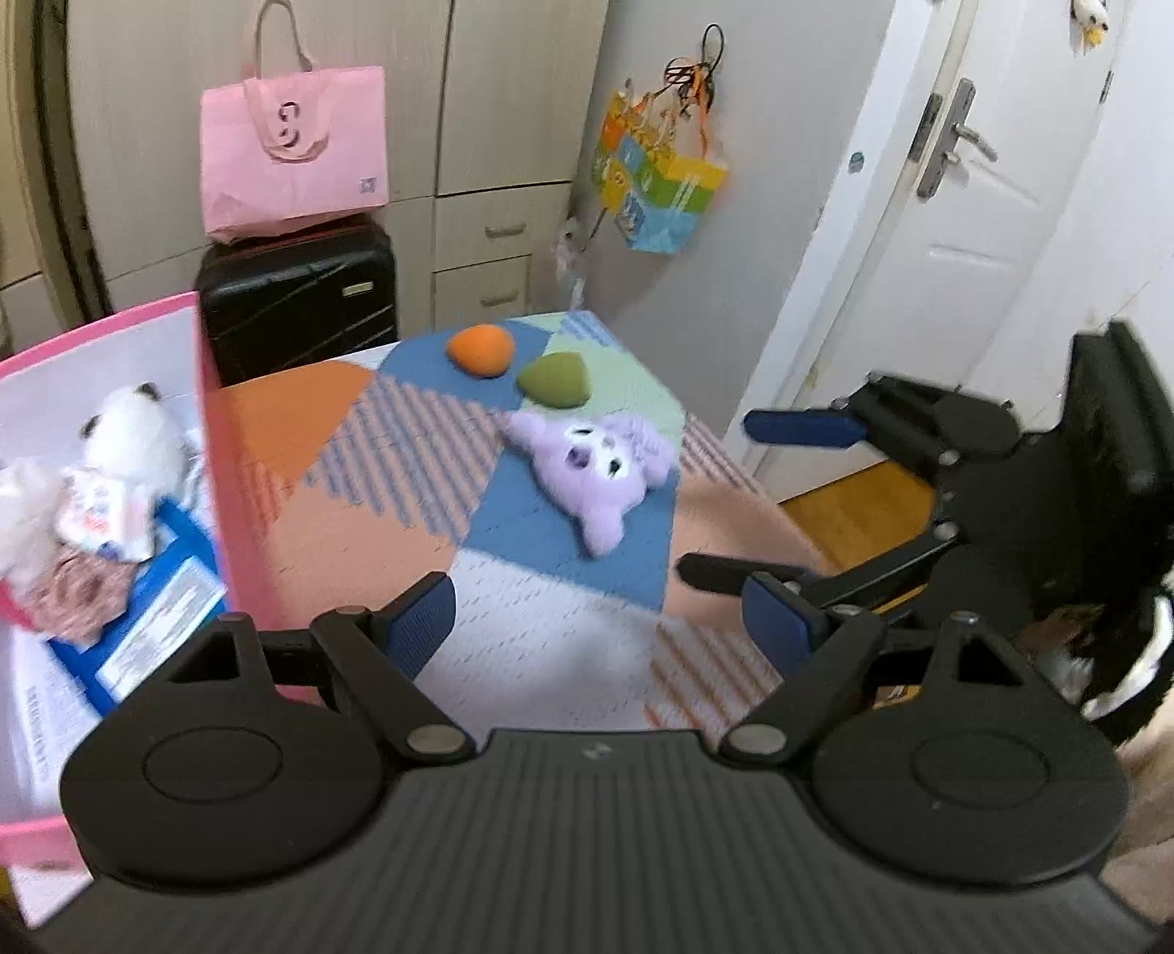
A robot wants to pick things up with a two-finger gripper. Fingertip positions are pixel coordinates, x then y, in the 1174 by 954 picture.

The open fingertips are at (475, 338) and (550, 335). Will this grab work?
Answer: No

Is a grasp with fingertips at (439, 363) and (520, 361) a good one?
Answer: Yes

